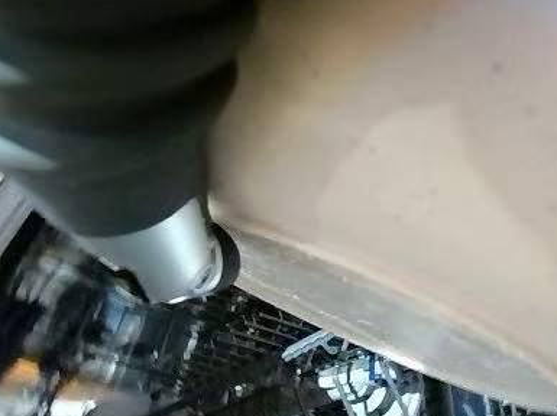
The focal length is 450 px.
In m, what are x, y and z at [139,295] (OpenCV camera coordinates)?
(-0.034, 0.022, 0.115)

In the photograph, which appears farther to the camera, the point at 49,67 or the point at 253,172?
the point at 253,172

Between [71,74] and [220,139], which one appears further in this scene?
[220,139]

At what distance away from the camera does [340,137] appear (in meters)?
0.076

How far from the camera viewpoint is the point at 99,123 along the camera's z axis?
68mm

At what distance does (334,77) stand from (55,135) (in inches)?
1.65

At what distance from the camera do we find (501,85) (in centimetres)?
6.6

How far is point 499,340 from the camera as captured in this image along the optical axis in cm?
8.3

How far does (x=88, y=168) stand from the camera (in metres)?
0.074

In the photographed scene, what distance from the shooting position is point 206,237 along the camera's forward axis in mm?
101

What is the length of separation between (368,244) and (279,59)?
0.115ft

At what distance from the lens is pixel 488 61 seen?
6.5 cm

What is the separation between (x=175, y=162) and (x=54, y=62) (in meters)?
0.026

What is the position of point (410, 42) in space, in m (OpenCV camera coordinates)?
(0.020, -0.025, 0.067)

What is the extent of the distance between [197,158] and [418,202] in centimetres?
4.0

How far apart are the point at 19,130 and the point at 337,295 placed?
0.236 feet

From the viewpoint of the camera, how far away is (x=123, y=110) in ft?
0.219

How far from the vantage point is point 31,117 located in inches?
2.63

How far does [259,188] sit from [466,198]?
37mm

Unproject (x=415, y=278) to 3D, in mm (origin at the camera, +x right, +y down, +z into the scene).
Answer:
(25, 13, 81)
